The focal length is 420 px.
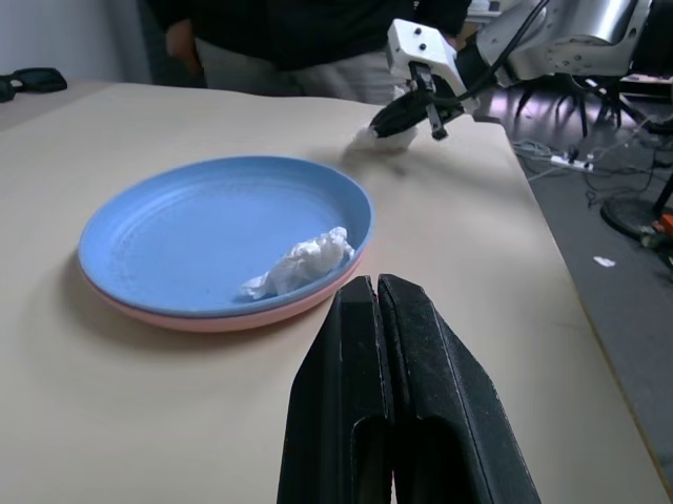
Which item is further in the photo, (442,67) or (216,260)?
(442,67)

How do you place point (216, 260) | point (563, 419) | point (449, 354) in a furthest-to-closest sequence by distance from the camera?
point (216, 260) > point (563, 419) > point (449, 354)

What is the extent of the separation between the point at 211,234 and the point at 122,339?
10.5cm

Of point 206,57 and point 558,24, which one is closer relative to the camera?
point 558,24

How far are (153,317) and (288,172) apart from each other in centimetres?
19.0

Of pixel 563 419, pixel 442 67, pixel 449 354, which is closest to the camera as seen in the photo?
pixel 449 354

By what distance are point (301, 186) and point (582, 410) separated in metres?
0.258

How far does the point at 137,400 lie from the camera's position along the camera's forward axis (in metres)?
0.203

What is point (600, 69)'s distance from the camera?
34.0 centimetres

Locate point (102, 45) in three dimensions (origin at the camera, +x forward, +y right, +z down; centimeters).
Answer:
(93.3, -53.1, -47.3)

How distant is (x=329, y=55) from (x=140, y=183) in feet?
1.785

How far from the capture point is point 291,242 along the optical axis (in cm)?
30.8

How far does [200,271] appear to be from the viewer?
0.913 ft

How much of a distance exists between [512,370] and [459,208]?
177mm

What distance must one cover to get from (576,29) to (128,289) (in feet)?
1.222

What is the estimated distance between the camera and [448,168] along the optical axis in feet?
1.436

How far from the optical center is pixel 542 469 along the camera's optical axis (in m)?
0.183

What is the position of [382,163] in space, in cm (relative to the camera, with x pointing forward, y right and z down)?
(43.9, 4.8, -9.5)

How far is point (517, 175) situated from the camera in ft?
1.421

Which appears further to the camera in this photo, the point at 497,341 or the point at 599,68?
the point at 599,68

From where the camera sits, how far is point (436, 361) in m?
0.066

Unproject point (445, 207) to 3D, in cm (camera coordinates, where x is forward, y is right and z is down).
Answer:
(37.1, 9.7, -4.1)

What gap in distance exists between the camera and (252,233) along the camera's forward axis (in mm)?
316
